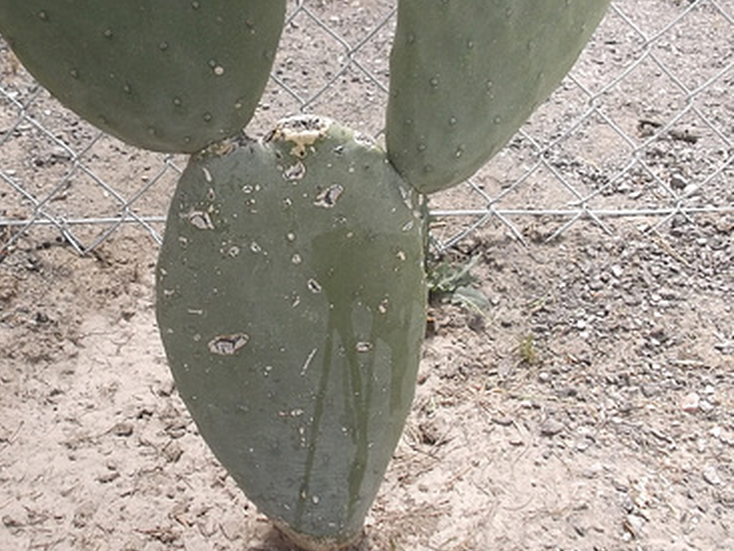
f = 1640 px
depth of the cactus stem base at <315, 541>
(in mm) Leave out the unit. 1072
